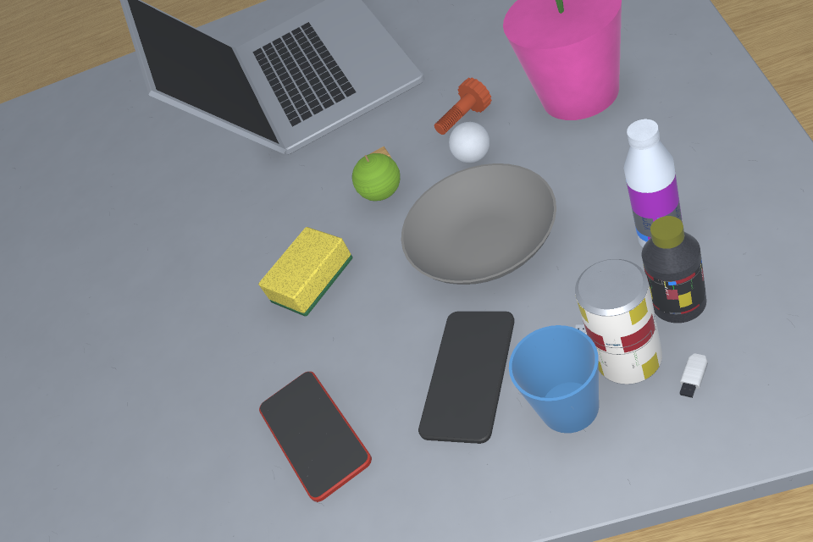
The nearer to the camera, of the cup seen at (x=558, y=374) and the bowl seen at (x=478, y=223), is the cup.
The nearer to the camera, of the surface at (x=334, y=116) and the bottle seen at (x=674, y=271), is the bottle seen at (x=674, y=271).
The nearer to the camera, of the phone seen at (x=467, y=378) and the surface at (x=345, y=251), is the phone seen at (x=467, y=378).
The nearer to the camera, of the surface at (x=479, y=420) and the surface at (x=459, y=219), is the surface at (x=479, y=420).
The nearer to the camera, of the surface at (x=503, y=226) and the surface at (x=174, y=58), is the surface at (x=503, y=226).
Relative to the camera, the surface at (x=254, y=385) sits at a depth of 1010mm.
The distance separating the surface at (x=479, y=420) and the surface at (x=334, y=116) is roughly 597mm.
